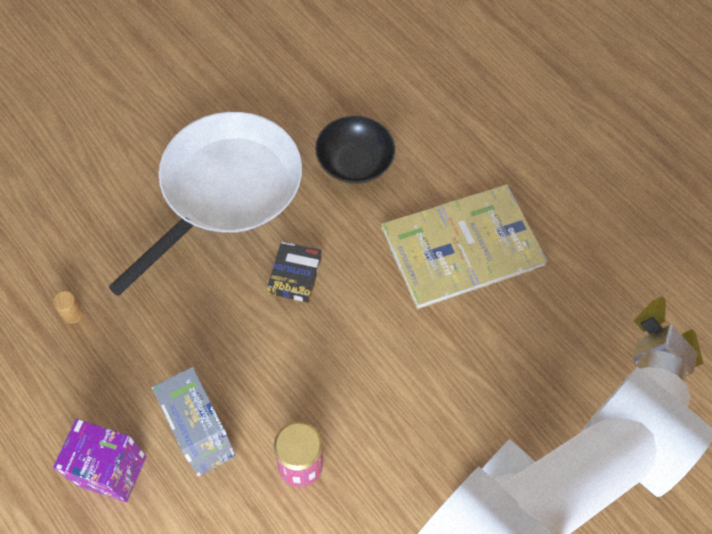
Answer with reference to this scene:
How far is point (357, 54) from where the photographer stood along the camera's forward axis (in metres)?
1.581

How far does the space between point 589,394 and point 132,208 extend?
81.0 cm

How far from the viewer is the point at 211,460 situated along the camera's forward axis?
46.84 inches

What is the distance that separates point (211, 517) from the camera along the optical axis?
3.928 ft

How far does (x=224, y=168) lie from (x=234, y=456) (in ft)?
1.658

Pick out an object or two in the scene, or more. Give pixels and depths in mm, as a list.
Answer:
- can [299, 454]: 1119 mm
- cylinder [68, 307]: 1276 mm

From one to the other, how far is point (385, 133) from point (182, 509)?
70.7 centimetres

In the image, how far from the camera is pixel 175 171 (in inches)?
56.53

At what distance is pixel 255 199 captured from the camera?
1429 millimetres

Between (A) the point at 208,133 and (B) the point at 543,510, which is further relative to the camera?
(A) the point at 208,133

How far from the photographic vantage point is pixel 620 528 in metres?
1.208

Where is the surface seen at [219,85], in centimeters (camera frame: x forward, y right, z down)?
(153.9, -25.2, -33.4)

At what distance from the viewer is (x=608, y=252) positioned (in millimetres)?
1408

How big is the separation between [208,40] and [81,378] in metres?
0.689

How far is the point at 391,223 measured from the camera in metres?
1.399

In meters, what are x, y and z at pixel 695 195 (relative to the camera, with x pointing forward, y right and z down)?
(1.464, 0.596, -0.126)

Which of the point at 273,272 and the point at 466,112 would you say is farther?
the point at 466,112

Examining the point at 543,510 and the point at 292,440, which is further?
the point at 292,440
